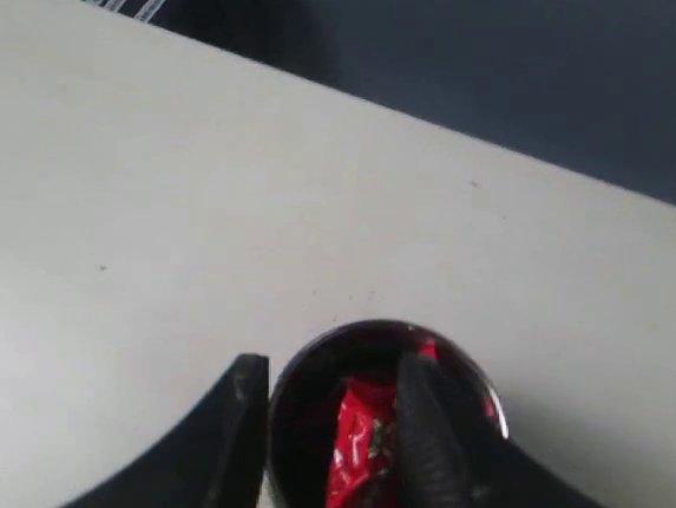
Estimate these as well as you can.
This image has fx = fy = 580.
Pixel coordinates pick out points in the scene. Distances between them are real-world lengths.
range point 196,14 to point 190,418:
683 mm
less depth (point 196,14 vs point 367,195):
point 367,195
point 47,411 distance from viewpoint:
239 mm
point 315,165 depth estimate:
280 mm
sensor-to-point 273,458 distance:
154 mm
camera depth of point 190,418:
89 mm
